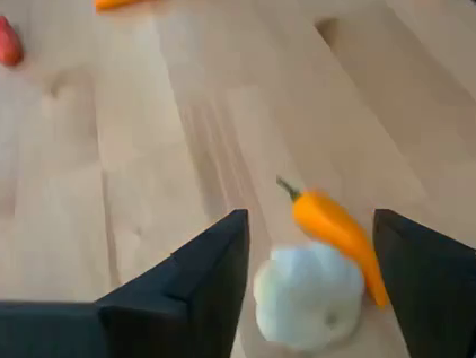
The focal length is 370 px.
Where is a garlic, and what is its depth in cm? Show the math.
Location: (307, 281)
Opposite edges: (255, 296), (361, 296)
Size in the image = 361 - 255 = 106 px
Real size: about 3.5 cm
Distance from the camera = focal length * real size / size in the image = 370 * 3.5 / 106 = 12.2 cm
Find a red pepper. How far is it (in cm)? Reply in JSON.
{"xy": [7, 41], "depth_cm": 25.1}
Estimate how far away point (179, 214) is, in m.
0.169
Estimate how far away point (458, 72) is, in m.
0.189
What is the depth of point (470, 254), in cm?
7.5
